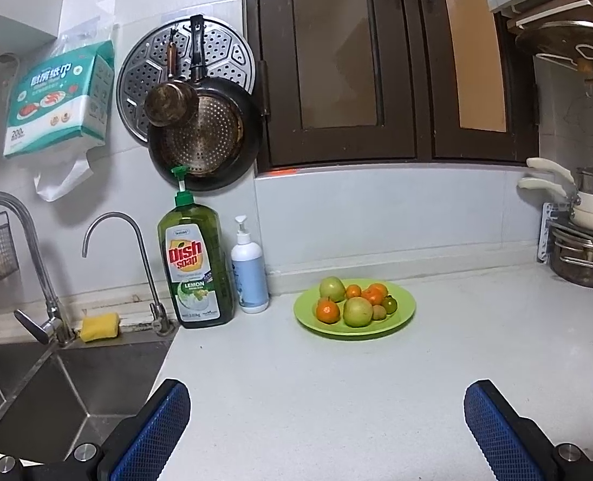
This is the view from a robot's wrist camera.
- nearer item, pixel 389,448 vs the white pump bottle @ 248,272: pixel 389,448
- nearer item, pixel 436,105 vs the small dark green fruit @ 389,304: the small dark green fruit @ 389,304
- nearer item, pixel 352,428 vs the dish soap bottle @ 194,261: pixel 352,428
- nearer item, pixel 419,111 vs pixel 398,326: pixel 398,326
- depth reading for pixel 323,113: 71.6cm
